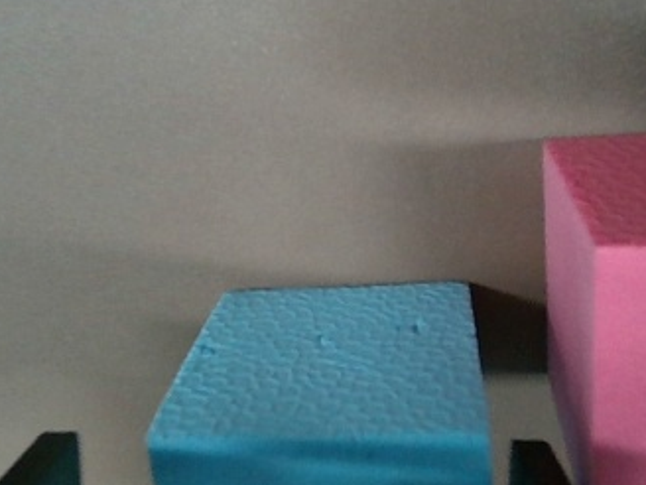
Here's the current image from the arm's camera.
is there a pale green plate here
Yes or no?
No.
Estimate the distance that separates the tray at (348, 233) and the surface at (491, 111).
No tray in view, so I can't say.
How far does the light blue block at (327, 472) lie from the point of view of this shot?
Around 13.3 cm.
